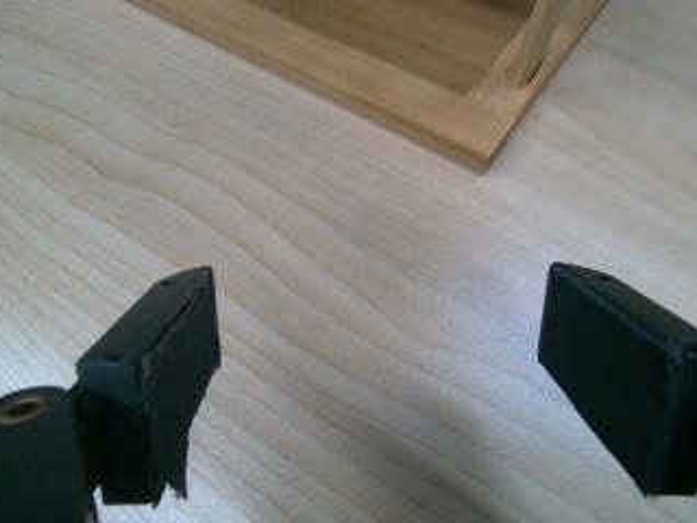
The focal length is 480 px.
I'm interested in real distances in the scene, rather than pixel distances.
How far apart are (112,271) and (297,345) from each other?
0.070m

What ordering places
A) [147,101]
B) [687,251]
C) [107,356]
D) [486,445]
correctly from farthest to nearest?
1. [147,101]
2. [687,251]
3. [486,445]
4. [107,356]

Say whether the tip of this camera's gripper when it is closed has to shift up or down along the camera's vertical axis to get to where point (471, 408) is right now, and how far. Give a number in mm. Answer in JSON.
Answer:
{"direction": "down", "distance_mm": 35}

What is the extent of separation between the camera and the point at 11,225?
0.171 metres

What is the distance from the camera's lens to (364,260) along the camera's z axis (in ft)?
0.516

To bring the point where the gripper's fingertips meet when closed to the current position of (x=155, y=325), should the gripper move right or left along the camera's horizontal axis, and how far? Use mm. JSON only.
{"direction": "left", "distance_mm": 37}

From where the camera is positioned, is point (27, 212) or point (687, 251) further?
point (27, 212)

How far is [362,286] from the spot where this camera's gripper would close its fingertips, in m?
0.041

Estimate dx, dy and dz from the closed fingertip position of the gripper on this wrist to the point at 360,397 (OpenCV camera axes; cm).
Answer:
(-0.4, 3.3, 2.4)

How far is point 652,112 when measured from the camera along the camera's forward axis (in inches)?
7.09

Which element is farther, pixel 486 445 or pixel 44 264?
pixel 44 264

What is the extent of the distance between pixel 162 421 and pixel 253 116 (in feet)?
0.481

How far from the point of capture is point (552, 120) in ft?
0.592

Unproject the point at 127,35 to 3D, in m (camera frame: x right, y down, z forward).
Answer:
(-0.103, -0.105, 0.217)

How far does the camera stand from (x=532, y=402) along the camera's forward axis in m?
0.134

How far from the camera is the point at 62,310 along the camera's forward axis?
6.08 inches

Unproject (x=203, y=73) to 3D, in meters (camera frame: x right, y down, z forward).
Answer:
(-0.063, -0.081, 0.203)

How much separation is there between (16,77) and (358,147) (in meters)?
0.160

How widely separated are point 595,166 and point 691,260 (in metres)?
0.044

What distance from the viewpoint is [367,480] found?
127 millimetres

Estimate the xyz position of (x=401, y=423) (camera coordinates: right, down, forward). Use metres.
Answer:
(0.015, 0.046, 0.133)

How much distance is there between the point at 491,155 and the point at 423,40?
6.8cm

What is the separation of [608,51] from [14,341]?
9.76 inches

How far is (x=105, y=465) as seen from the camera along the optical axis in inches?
2.60

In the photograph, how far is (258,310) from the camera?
151 mm

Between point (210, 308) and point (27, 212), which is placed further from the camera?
point (27, 212)

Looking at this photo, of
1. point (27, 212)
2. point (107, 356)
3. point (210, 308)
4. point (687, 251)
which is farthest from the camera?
point (27, 212)
